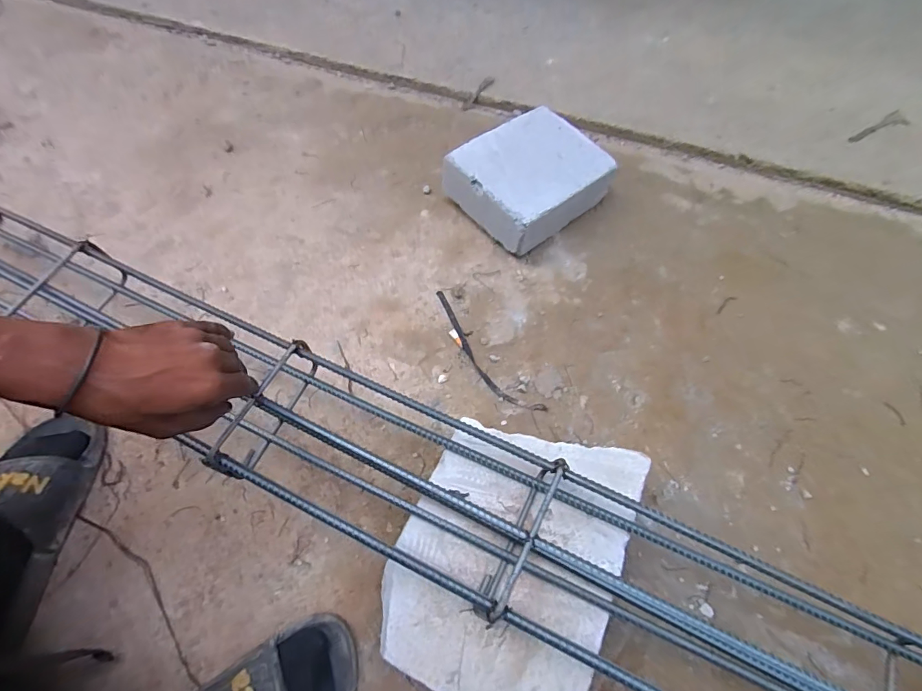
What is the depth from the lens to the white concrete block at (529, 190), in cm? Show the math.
Edges: (471, 218), (586, 135)
Actual size across the view ≈ 21.5 cm
Size in the image = √((586 - 471)² + (218 - 135)²) = 142 px
Focal length ≈ 450 px
Depth = focal length × actual size / size in the image = 450 × 21.5 / 142 = 68.1 cm
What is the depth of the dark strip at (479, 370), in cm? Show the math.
Edges: (435, 292), (543, 411)
Actual size across the view ≈ 21.6 cm
Size in the image = √((543 - 435)² + (411 - 292)²) = 161 px
Depth = focal length × actual size / size in the image = 450 × 21.6 / 161 = 60.4 cm
